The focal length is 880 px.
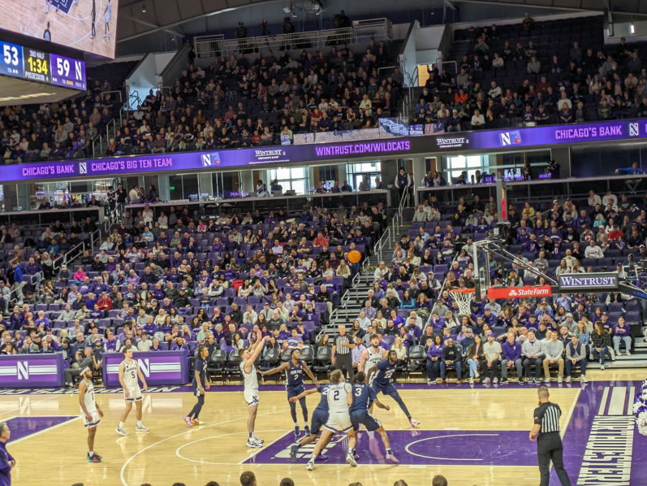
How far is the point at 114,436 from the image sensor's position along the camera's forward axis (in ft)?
58.5

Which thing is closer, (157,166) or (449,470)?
(449,470)

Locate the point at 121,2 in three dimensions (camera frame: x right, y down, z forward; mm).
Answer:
(-9194, -10946, 39786)

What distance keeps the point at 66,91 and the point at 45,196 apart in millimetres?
23475

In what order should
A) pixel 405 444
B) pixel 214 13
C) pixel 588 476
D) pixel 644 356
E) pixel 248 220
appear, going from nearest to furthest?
1. pixel 588 476
2. pixel 405 444
3. pixel 644 356
4. pixel 248 220
5. pixel 214 13

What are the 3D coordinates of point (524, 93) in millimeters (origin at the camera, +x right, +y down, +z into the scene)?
(7398, -5474, 32252)

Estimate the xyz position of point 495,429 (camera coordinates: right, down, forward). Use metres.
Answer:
(3.21, 3.47, 16.51)

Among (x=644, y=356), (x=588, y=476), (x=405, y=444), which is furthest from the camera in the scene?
(x=644, y=356)

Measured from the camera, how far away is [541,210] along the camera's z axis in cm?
3219

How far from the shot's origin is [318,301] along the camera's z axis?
2715 centimetres

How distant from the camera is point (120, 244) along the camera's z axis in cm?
3371

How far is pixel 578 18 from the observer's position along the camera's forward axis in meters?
36.7

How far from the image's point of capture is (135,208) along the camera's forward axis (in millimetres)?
37552

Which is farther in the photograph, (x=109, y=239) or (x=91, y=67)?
(x=91, y=67)

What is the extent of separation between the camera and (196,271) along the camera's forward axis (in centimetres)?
3063

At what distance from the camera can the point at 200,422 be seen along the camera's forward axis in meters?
18.4

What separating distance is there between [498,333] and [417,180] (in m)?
12.9

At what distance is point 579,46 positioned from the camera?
34990mm

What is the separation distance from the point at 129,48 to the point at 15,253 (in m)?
14.0

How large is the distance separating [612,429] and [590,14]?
2501 centimetres

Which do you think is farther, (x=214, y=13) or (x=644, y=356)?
(x=214, y=13)

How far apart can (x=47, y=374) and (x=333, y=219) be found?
465 inches

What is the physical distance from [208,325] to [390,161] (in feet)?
44.7
